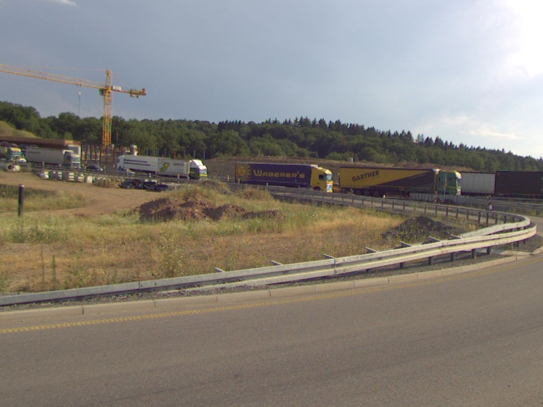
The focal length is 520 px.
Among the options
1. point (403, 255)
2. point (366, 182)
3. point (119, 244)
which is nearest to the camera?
point (403, 255)

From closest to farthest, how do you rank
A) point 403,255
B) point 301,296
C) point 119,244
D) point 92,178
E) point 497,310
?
1. point 497,310
2. point 301,296
3. point 403,255
4. point 119,244
5. point 92,178

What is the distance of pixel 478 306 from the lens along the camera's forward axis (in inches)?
305

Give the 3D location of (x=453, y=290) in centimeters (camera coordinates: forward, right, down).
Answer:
(915, 323, 148)

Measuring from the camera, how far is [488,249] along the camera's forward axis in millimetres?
16289

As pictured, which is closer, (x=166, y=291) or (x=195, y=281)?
(x=166, y=291)

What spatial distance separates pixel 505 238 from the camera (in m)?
18.2

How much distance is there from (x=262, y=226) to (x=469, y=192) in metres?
45.5

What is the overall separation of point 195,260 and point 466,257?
7.14m

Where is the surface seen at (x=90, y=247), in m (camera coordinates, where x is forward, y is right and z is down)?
(14.98, -5.27, 1.22)

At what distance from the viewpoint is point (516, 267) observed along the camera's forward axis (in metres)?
12.4

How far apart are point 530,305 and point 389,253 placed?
12.3ft

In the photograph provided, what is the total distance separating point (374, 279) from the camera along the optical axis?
33.3 feet

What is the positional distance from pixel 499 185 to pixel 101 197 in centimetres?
4622

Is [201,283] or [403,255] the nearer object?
[201,283]

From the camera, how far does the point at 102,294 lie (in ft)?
24.8

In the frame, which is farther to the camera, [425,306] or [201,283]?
[201,283]

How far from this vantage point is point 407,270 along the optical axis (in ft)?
35.8

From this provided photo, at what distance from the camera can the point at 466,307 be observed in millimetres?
7697

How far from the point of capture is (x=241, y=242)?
17.0 m

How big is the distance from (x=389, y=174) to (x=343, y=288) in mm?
63069

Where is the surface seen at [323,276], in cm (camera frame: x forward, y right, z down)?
(988, 100, 135)

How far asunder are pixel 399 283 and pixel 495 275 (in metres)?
2.60
